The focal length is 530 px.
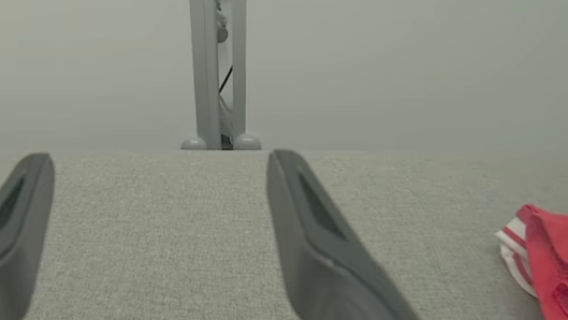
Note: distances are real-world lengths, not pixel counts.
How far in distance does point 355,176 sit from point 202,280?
0.568ft

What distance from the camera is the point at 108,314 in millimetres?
266

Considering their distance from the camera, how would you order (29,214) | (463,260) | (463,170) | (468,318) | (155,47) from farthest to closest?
(155,47), (463,170), (463,260), (468,318), (29,214)

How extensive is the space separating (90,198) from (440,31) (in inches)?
20.32

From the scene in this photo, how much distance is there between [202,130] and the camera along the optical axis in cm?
76.1

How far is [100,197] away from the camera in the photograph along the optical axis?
1.216 ft

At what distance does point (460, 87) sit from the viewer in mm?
755

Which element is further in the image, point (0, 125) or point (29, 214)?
point (0, 125)

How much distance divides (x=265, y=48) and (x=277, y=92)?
0.217ft

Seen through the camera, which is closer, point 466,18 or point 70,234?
point 70,234

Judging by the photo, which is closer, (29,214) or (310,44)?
(29,214)

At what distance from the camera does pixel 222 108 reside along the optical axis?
0.761 m

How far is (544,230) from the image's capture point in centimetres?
30.8

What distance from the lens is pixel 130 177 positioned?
1.322 ft

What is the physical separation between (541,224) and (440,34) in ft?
1.492

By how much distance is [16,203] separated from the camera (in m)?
0.083

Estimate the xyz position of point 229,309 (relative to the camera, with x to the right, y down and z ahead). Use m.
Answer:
(-0.029, 0.077, 0.279)

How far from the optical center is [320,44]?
714 mm

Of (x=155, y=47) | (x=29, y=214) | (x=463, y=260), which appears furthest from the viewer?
(x=155, y=47)

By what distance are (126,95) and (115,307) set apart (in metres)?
0.493

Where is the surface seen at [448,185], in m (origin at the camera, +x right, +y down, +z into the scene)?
(0.114, 0.017, 0.424)

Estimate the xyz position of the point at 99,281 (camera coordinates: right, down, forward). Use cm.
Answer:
(-10.2, 6.9, 28.6)

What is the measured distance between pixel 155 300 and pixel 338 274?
8.64 inches
